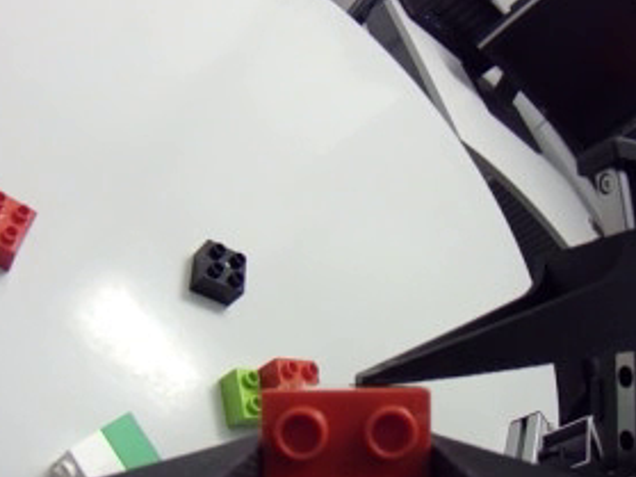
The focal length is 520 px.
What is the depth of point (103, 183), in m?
0.31
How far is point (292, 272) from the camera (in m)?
0.41
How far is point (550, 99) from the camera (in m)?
1.30
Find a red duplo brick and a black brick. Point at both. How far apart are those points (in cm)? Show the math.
Red duplo brick: at (347, 466), depth ~ 9.5 cm
Black brick: at (217, 272), depth ~ 32.5 cm
Offset in the image plane ~ 9.6 cm
Depth offset = 32.5 - 9.5 = 23.0 cm
Total distance = sqrt(offset in the image plane**2 + depth offset**2) = sqrt(9.6**2 + 23.0**2) = 24.9 cm
